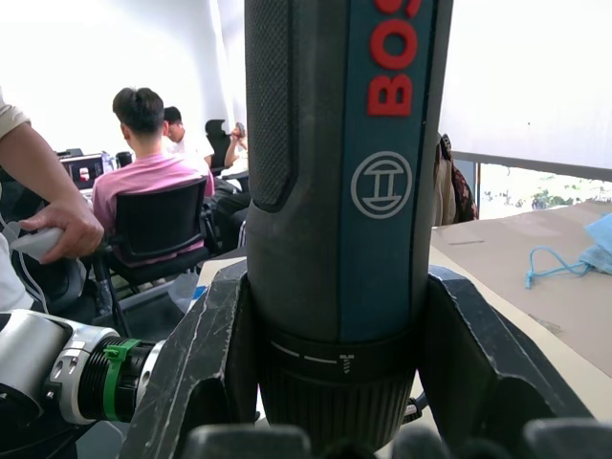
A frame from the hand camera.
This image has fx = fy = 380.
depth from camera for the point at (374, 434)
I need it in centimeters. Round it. 8 cm
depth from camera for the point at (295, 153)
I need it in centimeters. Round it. 6 cm
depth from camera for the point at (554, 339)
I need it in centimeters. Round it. 36 cm
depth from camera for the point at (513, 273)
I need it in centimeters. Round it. 51 cm
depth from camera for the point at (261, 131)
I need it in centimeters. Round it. 6 cm
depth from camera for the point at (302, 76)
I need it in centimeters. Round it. 6 cm
